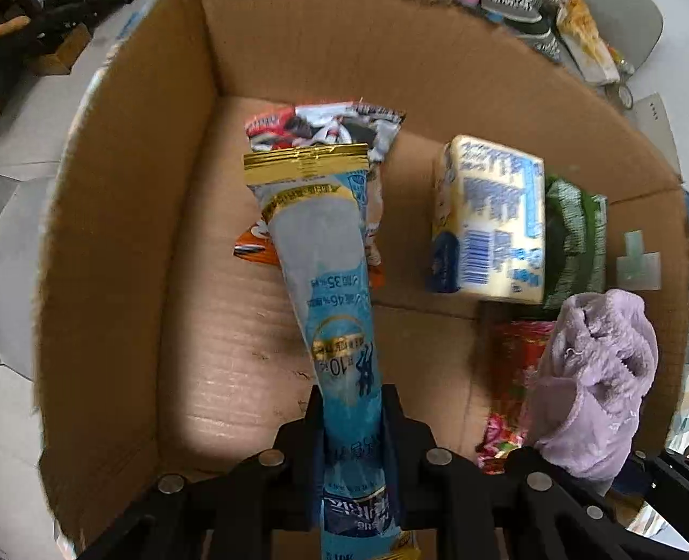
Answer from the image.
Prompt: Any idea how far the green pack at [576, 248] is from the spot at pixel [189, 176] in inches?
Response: 9.5 in

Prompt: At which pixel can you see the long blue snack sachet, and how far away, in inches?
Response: [326, 286], 3.7 in

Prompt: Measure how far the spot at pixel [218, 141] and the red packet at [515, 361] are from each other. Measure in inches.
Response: 9.0 in

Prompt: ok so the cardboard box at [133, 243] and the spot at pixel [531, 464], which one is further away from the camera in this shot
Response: the cardboard box at [133, 243]

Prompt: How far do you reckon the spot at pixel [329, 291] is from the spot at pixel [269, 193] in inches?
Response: 1.5 in

